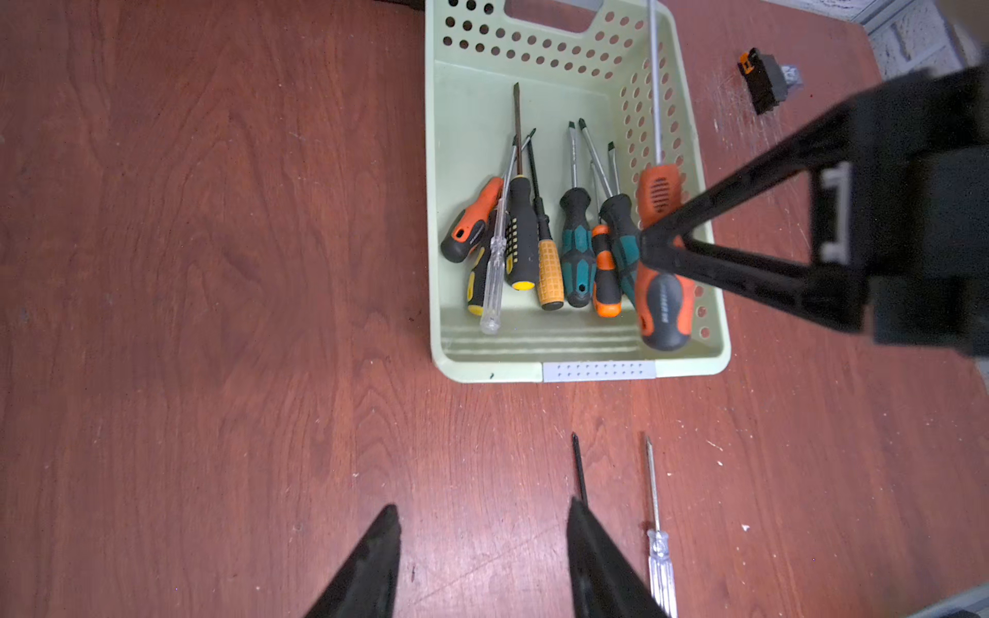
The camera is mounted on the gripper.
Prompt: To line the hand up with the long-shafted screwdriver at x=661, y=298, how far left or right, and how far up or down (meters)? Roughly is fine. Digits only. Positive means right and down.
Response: [0.09, -0.01]

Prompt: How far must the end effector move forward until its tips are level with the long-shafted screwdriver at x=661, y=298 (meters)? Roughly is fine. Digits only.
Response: 0.11

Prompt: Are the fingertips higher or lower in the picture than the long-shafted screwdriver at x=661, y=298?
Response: lower

